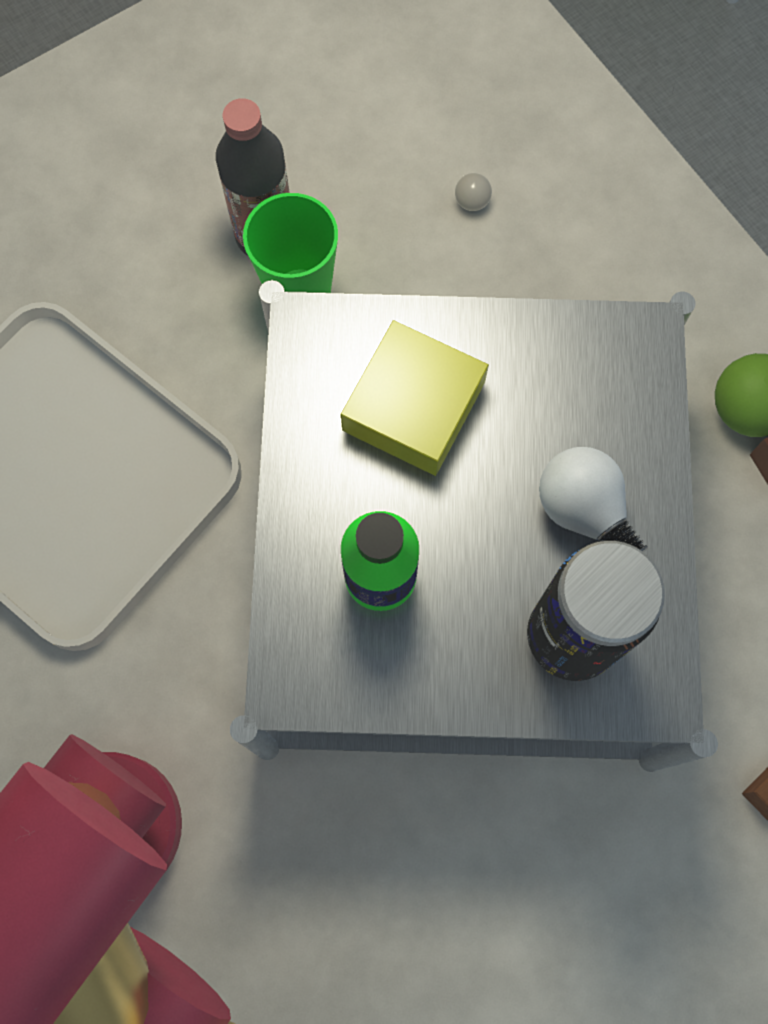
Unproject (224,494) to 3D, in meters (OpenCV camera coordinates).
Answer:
(-0.137, -0.015, 0.980)

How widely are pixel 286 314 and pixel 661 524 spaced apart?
1.057 ft

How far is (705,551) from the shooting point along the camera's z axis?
3.242ft

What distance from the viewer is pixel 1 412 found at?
102.2cm

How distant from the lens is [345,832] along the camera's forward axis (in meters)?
0.923

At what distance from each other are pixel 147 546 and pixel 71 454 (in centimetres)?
11.1

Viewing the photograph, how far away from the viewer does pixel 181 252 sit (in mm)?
1070

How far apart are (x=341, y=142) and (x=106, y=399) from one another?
0.340 metres

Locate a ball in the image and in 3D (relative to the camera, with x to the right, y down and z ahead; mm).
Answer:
(473,191), at (83, -296, 1051)

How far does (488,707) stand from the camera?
0.786 metres

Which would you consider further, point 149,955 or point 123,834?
point 149,955

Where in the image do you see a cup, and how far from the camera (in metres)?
[293, 242], 1.021 metres

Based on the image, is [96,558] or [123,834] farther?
[96,558]

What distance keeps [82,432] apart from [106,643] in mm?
193

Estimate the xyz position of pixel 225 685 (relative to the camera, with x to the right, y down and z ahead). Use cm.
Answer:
(-13.3, 14.6, 95.6)

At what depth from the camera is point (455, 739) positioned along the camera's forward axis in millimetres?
936

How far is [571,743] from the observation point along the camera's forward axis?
0.934m

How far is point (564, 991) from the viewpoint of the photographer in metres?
0.889

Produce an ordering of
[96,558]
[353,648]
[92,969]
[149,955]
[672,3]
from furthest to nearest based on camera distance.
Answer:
[672,3], [96,558], [353,648], [149,955], [92,969]
